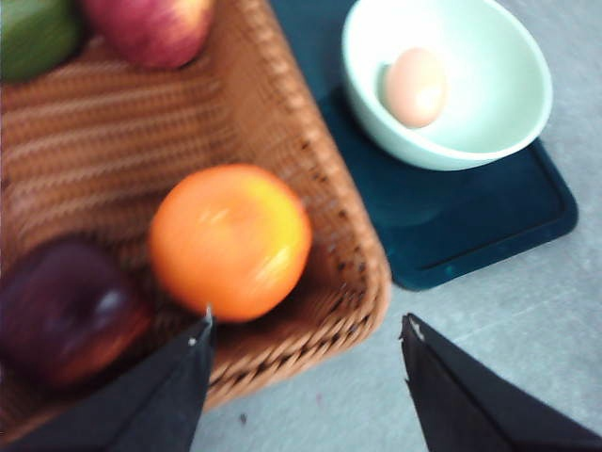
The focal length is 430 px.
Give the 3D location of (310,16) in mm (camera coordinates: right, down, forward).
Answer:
(-2, -164, 336)

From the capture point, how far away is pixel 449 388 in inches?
3.65

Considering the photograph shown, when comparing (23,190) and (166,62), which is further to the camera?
(166,62)

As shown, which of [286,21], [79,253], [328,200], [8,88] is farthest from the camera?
[286,21]

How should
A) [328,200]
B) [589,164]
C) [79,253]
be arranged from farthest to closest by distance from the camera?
[589,164], [328,200], [79,253]

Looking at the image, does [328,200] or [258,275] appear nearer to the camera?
[258,275]

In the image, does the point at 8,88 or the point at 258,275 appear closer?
the point at 258,275

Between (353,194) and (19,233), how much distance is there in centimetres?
17.8

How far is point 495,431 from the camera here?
75mm

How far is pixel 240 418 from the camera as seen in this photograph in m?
0.232

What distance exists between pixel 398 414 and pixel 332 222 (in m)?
0.122

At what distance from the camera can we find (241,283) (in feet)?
0.618

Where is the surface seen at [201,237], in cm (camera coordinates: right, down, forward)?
(-4.9, 0.6, 19.0)

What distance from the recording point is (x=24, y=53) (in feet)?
0.751

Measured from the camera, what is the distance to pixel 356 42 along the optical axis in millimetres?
271

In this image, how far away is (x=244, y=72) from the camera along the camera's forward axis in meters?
0.260

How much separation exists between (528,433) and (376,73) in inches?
11.29

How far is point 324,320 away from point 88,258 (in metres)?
0.107

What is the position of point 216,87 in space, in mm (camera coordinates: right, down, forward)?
(-64, -91, 283)

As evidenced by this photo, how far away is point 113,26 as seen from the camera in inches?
9.15

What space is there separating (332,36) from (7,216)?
253 millimetres

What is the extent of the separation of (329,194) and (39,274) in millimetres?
133

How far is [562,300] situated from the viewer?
0.301 m
